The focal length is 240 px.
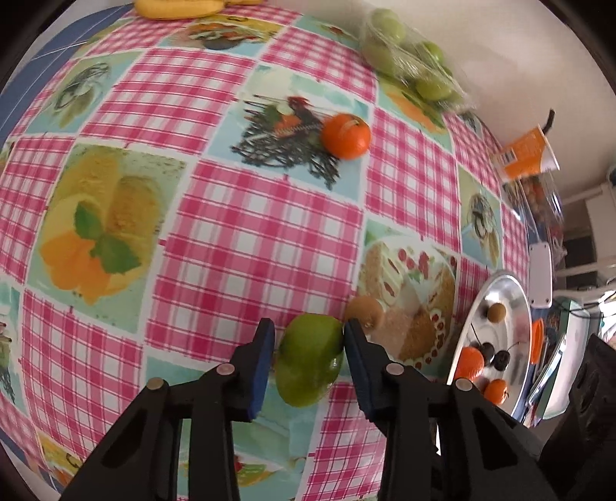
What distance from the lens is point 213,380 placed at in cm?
7.3

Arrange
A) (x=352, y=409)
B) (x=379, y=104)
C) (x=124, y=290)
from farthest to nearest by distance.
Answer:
1. (x=379, y=104)
2. (x=352, y=409)
3. (x=124, y=290)

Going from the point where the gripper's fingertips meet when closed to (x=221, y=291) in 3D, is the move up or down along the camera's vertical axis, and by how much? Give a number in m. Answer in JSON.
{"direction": "up", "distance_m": 0.019}

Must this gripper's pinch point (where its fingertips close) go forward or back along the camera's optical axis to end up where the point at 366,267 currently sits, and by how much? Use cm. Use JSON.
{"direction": "forward", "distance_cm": 3.3}

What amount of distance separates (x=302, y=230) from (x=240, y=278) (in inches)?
1.96

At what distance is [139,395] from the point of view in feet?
0.19

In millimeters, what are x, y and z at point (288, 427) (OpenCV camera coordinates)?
(-12, 107, 129)

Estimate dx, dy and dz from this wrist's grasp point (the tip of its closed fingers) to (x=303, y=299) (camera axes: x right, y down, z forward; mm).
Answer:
(-2, -13, 15)

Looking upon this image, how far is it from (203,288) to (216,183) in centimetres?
6.6

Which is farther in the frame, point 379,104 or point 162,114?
point 379,104

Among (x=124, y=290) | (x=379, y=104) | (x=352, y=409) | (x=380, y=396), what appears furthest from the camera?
(x=379, y=104)

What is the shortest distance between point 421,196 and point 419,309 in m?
0.10

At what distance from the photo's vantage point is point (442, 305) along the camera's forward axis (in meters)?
0.19

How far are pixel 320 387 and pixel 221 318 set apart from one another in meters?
0.07

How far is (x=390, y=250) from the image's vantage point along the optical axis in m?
0.17

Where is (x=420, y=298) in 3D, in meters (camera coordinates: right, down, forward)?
(0.094, 0.028, 0.178)

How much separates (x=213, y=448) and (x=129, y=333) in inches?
3.97

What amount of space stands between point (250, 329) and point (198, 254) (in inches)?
2.11

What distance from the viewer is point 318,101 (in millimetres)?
172

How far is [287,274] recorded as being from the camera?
0.14 metres

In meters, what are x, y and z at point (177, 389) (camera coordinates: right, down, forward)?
(-0.049, 0.047, 0.071)

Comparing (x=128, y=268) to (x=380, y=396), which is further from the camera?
(x=128, y=268)

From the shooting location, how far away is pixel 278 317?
0.14 m

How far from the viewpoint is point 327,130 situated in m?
0.15

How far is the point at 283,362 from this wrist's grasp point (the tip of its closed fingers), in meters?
0.03

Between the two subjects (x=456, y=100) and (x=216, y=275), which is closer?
(x=216, y=275)

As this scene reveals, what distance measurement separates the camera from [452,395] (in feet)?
0.21
